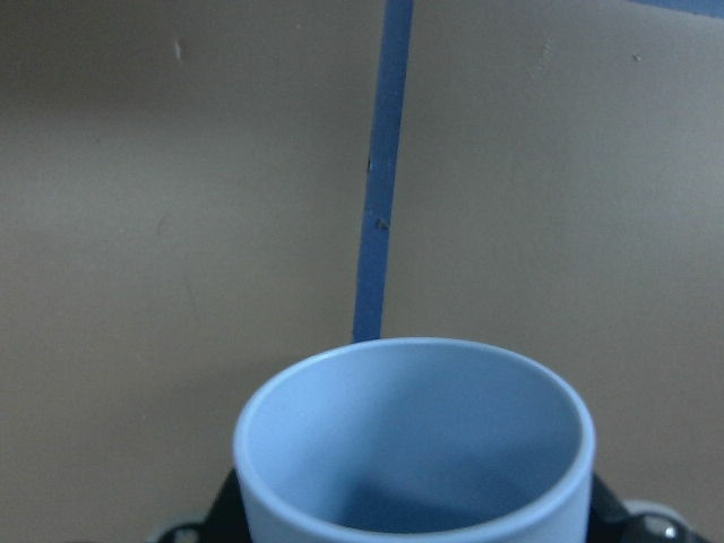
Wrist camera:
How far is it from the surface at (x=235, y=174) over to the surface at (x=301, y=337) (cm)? 6.2 centimetres
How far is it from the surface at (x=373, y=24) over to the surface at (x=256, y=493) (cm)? 16.0 centimetres
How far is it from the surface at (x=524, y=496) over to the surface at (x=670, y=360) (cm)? 8.0 centimetres
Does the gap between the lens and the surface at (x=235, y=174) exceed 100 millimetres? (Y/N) Y
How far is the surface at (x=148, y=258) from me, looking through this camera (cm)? 18.0 centimetres
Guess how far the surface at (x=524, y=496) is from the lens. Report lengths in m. 0.183 metres
